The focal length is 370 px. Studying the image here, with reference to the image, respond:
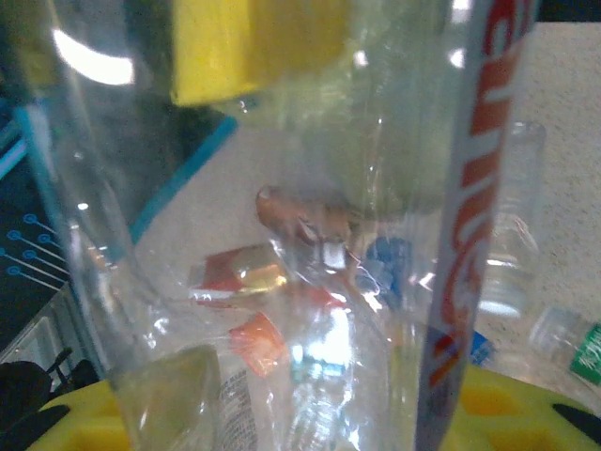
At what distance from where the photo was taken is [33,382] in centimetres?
40.8

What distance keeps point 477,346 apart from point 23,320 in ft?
2.54

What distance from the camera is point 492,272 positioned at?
281mm

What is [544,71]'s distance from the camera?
17.30 inches

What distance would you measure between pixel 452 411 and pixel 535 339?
26.0cm

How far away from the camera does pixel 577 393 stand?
0.842ft

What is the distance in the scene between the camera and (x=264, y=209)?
0.33 m

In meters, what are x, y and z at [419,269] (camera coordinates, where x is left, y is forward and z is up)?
(-0.080, 0.250, -0.027)

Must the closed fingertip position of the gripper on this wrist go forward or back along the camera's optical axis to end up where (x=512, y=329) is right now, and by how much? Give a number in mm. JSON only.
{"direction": "forward", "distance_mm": 196}

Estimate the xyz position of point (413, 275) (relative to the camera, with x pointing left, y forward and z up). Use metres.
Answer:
(-0.076, 0.249, -0.031)

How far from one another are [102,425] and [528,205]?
15.93 inches

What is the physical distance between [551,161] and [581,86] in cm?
10.7

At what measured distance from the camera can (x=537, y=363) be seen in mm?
275

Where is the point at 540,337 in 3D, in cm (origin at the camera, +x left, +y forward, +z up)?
(-17.5, 26.6, -7.9)

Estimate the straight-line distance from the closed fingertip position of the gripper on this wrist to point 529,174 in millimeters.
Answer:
383

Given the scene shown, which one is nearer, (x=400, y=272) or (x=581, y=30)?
(x=400, y=272)

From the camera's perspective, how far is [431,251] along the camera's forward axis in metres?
0.25

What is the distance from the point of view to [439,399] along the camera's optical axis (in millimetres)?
65

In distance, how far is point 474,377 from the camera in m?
0.07

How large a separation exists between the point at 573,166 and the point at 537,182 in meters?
0.04

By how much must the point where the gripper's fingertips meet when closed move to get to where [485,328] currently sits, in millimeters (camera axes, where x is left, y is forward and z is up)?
(-157, 224, -51)

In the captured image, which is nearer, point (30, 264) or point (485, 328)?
point (485, 328)

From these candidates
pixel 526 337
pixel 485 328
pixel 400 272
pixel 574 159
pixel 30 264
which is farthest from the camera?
pixel 30 264

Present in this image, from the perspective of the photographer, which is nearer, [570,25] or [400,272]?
[400,272]

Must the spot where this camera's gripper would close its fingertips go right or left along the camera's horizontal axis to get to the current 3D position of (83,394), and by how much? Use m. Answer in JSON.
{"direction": "left", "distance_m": 0.042}

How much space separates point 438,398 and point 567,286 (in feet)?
1.05

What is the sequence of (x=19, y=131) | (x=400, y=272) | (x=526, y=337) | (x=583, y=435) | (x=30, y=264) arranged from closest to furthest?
(x=583, y=435)
(x=400, y=272)
(x=526, y=337)
(x=19, y=131)
(x=30, y=264)
